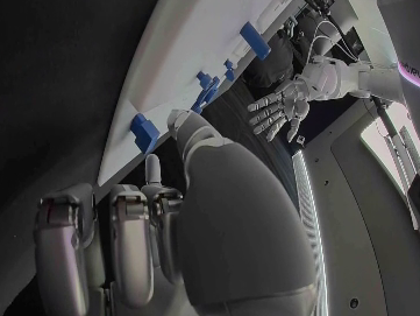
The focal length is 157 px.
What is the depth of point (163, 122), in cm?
22.9
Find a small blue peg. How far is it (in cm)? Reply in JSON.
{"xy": [143, 132], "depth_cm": 13.5}
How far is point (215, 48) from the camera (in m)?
0.135
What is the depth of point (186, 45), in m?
0.087
